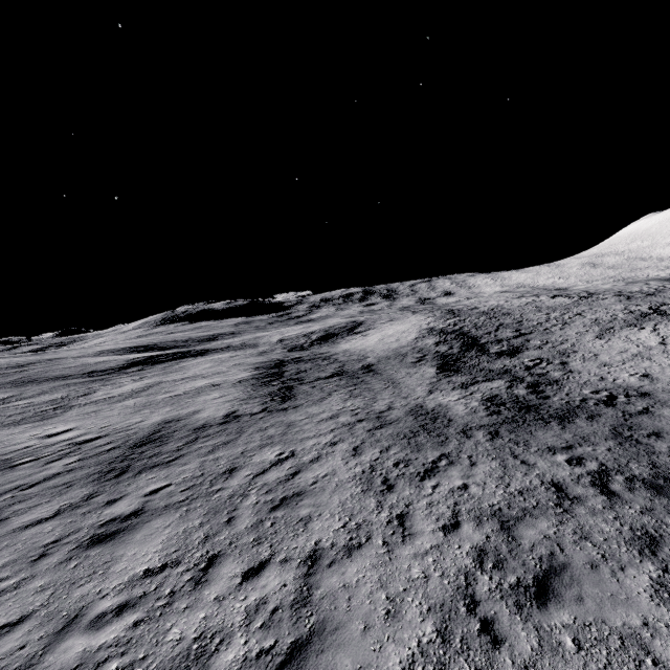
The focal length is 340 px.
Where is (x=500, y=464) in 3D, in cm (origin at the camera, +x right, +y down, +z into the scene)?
(482, 376, 973)

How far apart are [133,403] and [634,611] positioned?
77.3 feet

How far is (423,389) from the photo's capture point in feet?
63.2

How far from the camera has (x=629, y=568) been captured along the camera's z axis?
227 inches

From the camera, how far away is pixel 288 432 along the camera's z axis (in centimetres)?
1383

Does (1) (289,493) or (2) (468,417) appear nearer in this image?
(1) (289,493)

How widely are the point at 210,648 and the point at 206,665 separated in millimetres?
244

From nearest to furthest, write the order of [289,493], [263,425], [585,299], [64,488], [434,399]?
[289,493], [64,488], [263,425], [434,399], [585,299]

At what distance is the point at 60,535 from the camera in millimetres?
8266

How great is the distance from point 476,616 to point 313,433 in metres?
8.83

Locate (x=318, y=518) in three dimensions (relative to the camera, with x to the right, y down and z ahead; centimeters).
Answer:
(-39, 436, 795)

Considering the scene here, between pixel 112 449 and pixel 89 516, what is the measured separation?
554cm

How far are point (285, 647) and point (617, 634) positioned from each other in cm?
470

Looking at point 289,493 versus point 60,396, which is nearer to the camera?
point 289,493

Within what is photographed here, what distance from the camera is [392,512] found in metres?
7.91

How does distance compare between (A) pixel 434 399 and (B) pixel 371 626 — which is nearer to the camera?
(B) pixel 371 626

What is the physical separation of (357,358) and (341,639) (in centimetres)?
2522

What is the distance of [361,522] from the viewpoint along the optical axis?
763cm

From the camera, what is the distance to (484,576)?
5863 millimetres

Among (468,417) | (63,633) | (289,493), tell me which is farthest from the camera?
(468,417)

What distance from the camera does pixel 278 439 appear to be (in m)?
13.2

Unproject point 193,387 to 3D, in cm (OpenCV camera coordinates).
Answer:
(-1002, 374, 2367)

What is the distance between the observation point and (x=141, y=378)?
97.2 feet
